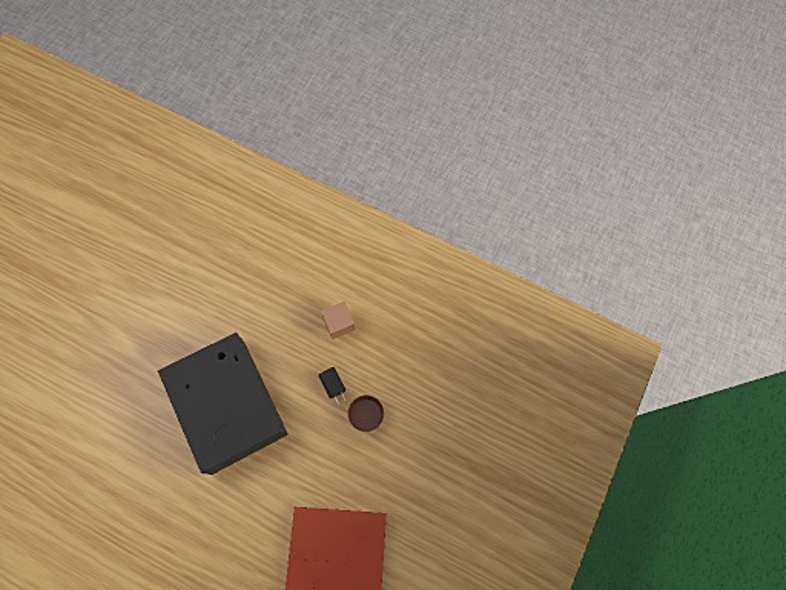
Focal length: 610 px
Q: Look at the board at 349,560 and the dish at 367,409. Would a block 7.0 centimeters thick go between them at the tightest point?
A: yep
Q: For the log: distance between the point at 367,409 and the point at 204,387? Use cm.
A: 26.5 centimeters
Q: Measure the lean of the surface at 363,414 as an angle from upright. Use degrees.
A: 90 deg
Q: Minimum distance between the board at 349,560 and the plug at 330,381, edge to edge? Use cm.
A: 16.4 centimeters
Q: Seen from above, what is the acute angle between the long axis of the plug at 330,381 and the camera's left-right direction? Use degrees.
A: 62 deg
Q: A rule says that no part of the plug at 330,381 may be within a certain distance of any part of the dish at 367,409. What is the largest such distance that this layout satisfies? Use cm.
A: 1.1 centimeters
